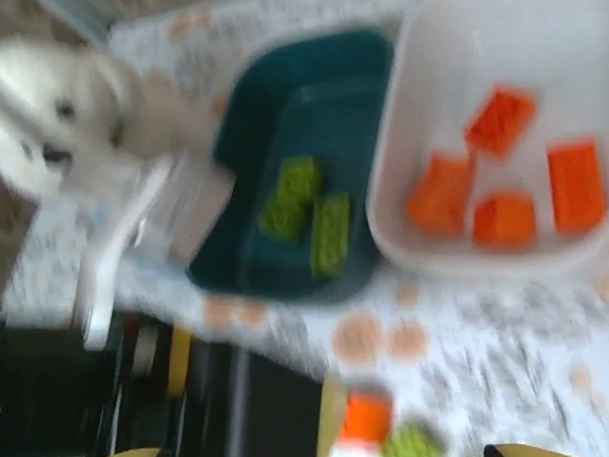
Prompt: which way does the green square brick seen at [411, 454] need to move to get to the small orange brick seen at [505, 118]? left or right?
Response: Right

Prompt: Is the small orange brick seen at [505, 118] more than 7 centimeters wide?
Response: No

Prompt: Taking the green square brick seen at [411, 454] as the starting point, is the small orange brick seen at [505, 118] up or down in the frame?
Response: Up

